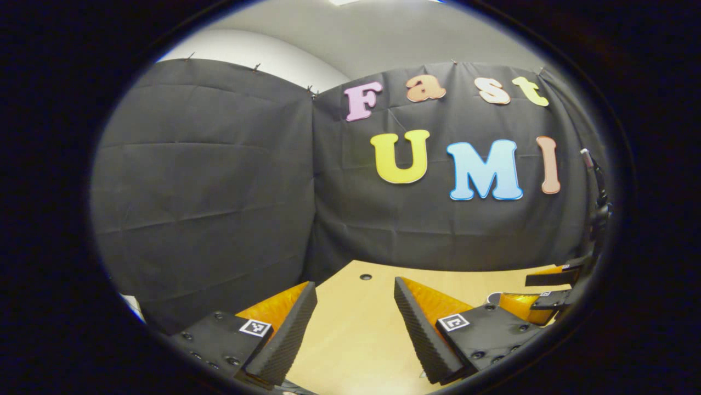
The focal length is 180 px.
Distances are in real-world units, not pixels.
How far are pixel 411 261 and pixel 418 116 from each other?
1.014 m

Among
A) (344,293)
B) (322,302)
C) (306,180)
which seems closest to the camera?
(322,302)

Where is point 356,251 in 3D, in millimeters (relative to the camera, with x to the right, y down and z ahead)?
(39, 414, 1111)

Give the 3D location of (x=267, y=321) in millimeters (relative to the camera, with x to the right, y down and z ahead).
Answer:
(-53, 89, 73)

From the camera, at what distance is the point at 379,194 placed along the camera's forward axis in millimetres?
1049

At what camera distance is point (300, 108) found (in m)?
1.187

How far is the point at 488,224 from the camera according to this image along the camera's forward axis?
686 mm

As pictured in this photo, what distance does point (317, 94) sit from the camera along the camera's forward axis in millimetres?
1392

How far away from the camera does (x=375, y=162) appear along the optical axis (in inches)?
42.11

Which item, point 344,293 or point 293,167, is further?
point 293,167

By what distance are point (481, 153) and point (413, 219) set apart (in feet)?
1.933

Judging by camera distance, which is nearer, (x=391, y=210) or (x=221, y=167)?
(x=221, y=167)

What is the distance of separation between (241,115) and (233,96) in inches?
6.74

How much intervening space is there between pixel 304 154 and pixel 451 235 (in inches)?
44.29

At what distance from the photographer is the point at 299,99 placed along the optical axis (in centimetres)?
118.2

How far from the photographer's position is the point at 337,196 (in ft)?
3.875

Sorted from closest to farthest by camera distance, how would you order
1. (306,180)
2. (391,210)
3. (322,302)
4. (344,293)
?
(322,302)
(344,293)
(391,210)
(306,180)

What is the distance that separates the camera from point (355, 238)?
1117mm

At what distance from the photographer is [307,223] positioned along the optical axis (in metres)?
1.169

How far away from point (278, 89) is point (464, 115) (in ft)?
4.292

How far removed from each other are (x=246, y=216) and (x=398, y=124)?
1100 mm

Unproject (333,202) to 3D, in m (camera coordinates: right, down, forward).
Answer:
(-0.120, 0.043, 1.196)

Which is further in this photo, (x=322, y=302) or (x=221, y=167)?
(x=221, y=167)
